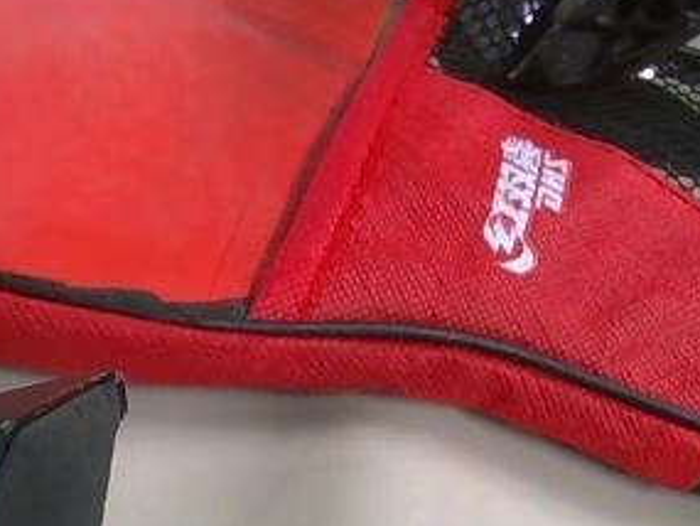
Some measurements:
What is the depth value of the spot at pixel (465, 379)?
It's roughly 17.6 centimetres from the lens.

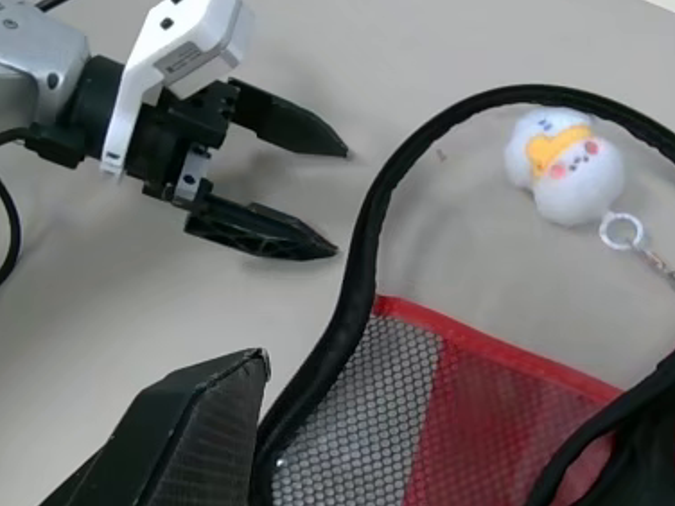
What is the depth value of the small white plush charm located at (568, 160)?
It's roughly 34.6 centimetres from the lens.

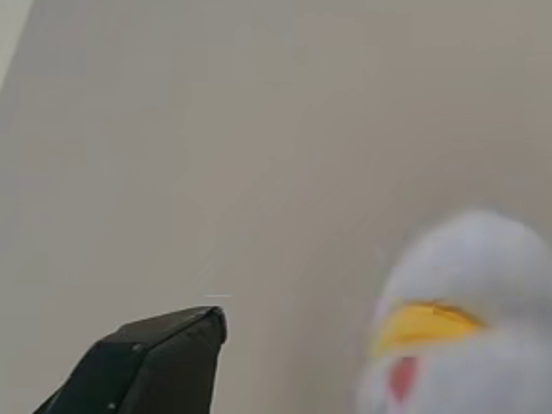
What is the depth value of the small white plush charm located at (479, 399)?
It's roughly 13.0 centimetres from the lens.

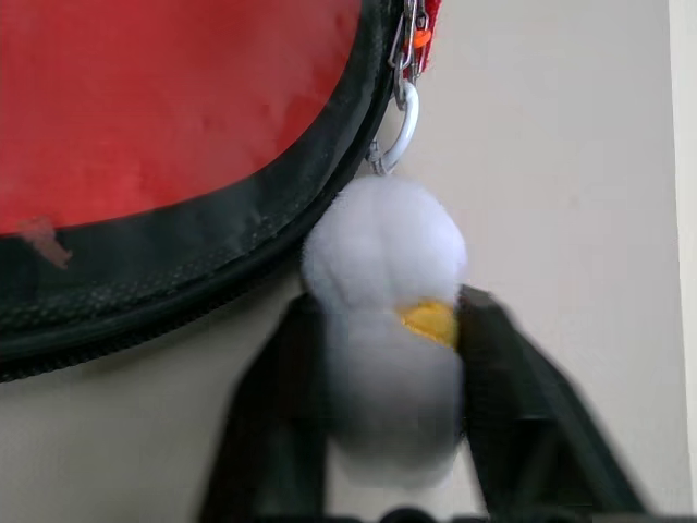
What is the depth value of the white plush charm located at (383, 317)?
It's roughly 7.9 centimetres from the lens.

